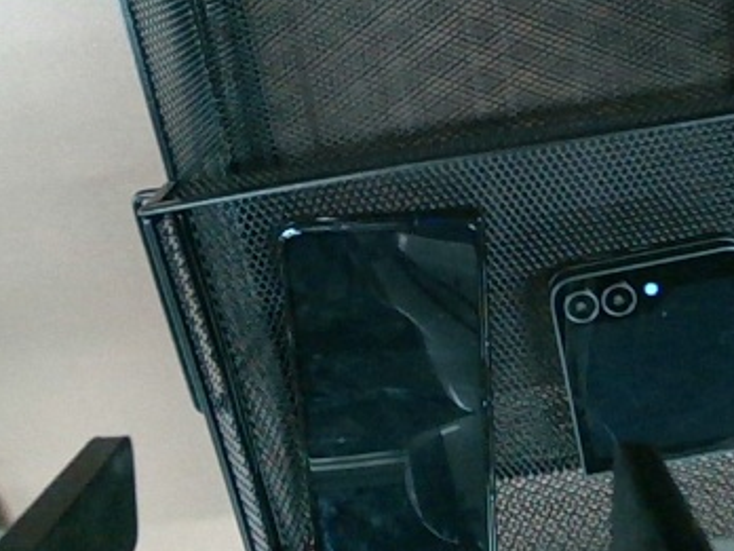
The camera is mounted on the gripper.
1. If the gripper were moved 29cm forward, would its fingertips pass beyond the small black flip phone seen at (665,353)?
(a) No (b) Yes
(b) Yes
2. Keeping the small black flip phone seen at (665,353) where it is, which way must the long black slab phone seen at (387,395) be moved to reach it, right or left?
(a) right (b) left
(a) right
